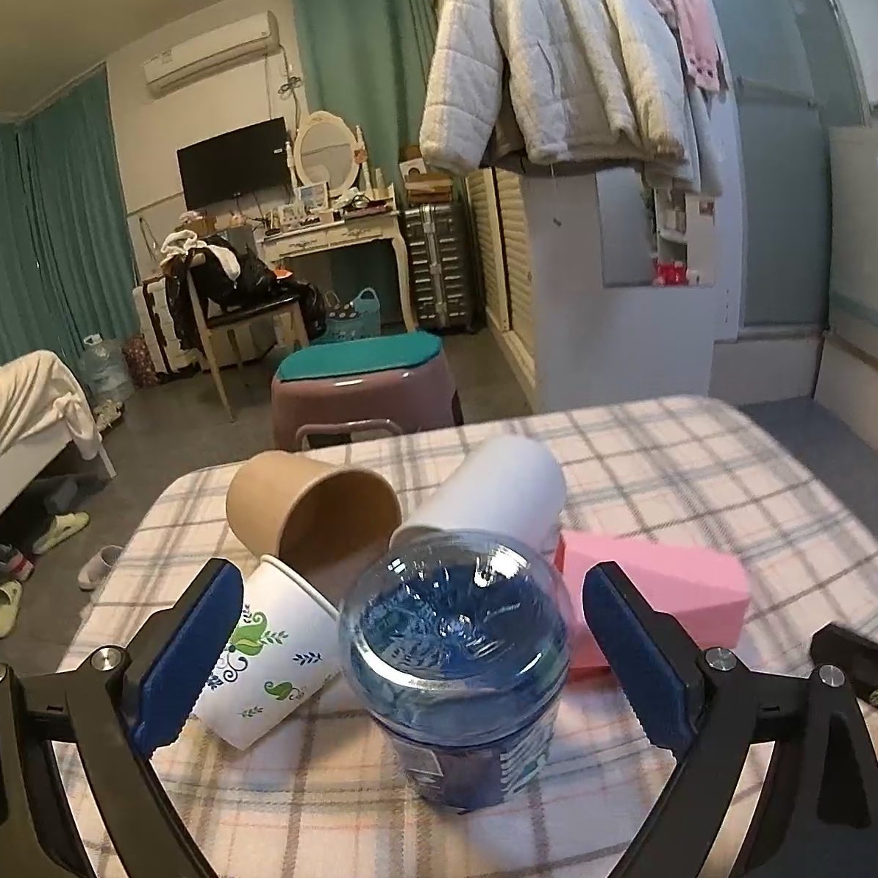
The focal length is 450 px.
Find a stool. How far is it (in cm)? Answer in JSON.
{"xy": [337, 386], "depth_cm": 73.7}
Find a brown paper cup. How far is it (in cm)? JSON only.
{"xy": [324, 519], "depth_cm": 31.9}
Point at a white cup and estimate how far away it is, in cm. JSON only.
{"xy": [279, 655], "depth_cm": 17.3}
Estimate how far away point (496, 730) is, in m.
0.10
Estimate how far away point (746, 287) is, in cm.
112.6
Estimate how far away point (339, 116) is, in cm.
210.6
